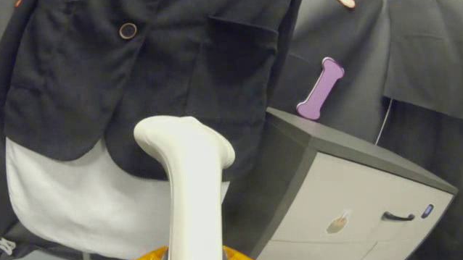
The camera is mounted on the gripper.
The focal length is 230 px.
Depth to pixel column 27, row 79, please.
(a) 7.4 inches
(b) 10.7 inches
a
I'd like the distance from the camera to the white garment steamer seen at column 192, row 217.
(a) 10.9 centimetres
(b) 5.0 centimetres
a
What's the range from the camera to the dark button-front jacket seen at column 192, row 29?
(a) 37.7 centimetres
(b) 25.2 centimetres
b
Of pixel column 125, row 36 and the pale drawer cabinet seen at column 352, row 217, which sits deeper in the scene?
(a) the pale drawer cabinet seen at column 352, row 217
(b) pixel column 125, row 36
a
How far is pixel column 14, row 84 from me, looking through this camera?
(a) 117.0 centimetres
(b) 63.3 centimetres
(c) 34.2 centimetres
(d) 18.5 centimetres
d
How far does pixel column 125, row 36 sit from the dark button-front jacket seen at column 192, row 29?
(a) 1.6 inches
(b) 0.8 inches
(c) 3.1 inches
c
